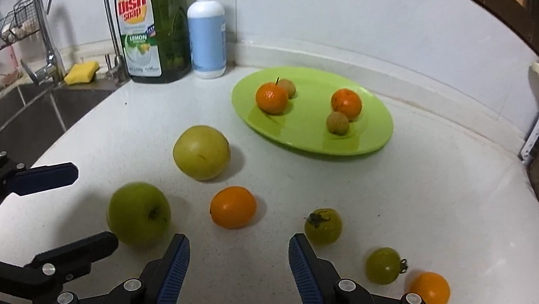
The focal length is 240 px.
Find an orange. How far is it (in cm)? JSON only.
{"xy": [234, 205], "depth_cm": 17.4}
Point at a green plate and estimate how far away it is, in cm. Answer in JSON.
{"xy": [301, 126], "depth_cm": 27.9}
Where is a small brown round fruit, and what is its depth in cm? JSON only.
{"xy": [338, 123], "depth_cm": 25.5}
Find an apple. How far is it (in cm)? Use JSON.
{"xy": [139, 209], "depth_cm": 15.2}
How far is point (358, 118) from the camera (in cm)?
28.9
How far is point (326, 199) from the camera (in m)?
0.209
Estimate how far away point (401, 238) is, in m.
0.175
